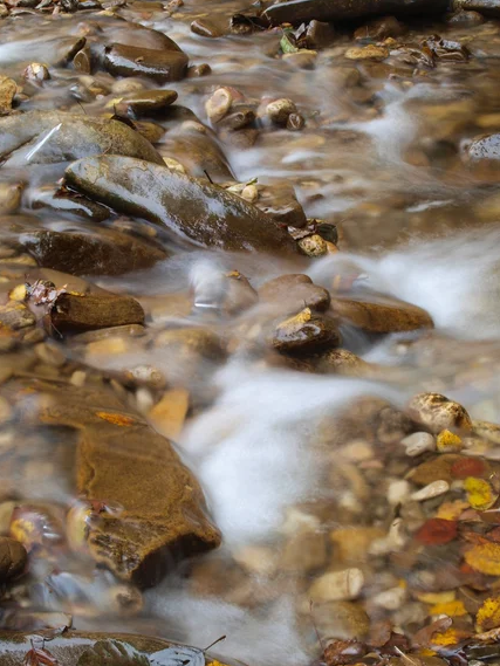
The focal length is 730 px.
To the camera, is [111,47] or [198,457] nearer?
[198,457]

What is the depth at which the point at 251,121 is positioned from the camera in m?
7.31

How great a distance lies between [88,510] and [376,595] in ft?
3.70

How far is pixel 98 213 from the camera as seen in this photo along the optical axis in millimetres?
5018

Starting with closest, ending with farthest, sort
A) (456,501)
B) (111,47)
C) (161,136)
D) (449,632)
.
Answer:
(449,632)
(456,501)
(161,136)
(111,47)

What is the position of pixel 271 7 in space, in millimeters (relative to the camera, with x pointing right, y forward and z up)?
(280, 9705, 4318)

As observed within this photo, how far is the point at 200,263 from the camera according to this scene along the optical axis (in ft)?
16.1

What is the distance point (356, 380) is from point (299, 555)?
1271 mm

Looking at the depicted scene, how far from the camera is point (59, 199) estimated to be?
5.10 metres

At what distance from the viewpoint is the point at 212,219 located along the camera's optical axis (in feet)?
16.6

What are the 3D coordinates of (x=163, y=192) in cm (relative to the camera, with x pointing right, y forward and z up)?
(-60, 507, 97)

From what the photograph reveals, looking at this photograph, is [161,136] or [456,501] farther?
[161,136]

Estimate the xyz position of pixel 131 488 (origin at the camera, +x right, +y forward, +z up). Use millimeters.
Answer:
(-472, 2915, -621)

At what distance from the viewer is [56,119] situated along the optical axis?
5.69m

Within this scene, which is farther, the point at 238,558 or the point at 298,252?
the point at 298,252

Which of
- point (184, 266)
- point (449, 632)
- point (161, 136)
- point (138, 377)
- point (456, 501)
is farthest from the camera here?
point (161, 136)

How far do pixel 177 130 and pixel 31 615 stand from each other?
17.1ft

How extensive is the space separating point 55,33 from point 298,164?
4606 millimetres

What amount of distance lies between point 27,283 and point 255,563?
7.27ft

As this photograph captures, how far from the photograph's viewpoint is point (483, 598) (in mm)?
2667

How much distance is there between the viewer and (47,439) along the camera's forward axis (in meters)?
3.14

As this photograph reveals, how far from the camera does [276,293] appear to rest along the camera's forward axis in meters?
4.53

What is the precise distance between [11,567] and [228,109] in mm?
5794
